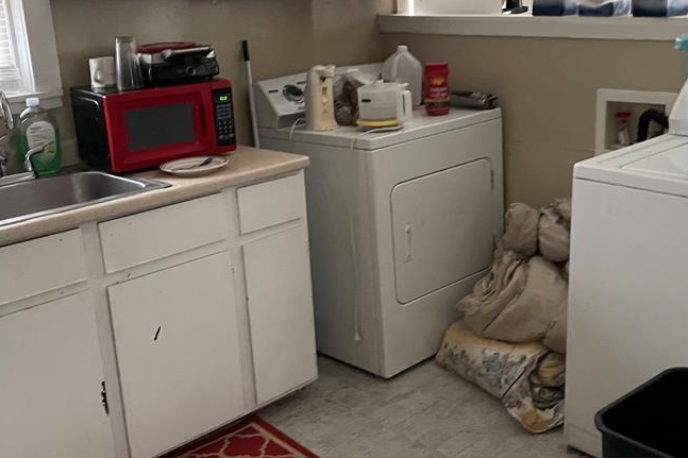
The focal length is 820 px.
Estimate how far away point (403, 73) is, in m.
3.44
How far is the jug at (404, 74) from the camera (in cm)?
351.1
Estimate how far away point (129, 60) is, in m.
2.66
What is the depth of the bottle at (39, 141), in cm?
270.6
